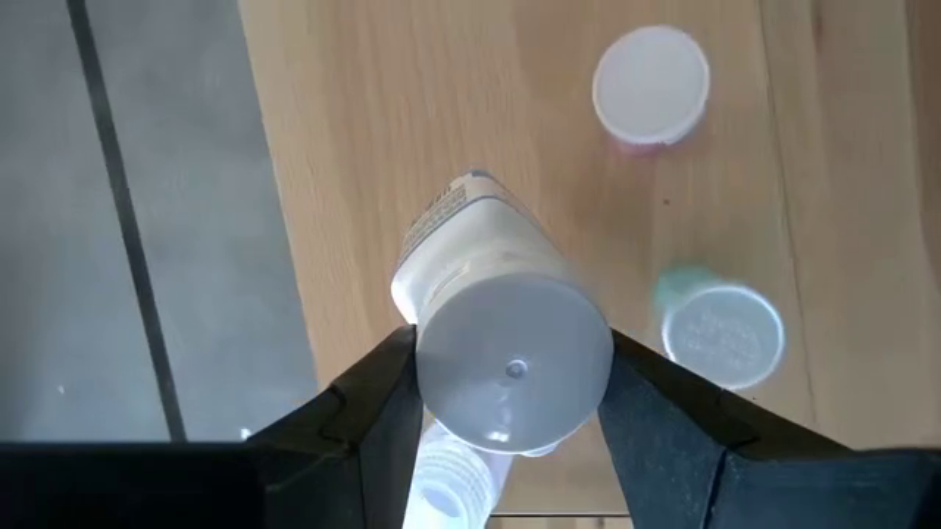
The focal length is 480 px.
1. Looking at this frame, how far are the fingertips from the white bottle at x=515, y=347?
2.0 cm
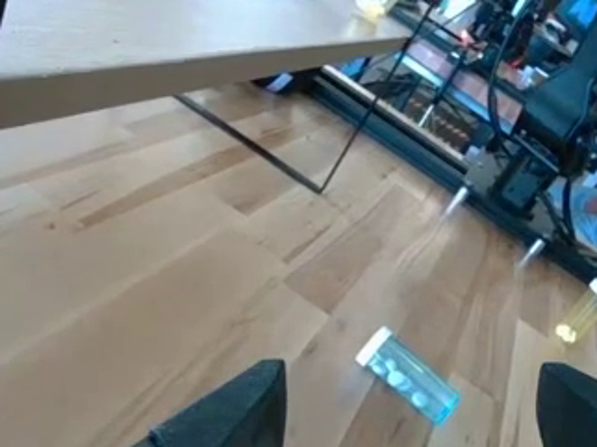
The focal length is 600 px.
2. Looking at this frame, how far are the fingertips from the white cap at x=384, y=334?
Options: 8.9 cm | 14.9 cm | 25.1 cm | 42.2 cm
25.1 cm
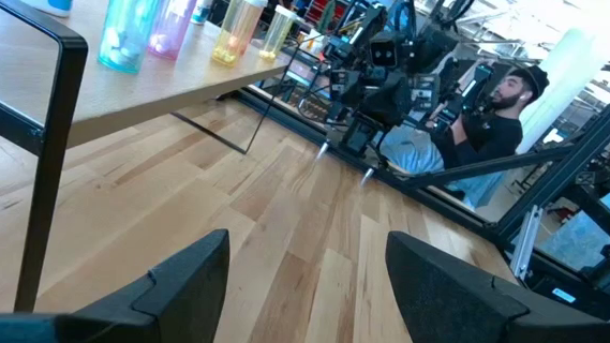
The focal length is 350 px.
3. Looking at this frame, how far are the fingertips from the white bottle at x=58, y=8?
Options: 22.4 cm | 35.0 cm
22.4 cm
